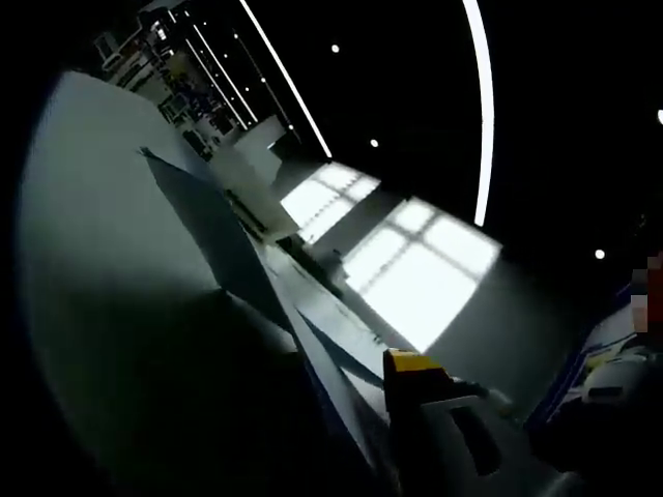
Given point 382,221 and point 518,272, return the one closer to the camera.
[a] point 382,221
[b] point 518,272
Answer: b
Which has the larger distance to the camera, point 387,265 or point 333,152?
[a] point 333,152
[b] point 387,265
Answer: a
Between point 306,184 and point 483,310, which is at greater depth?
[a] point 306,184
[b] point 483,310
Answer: a
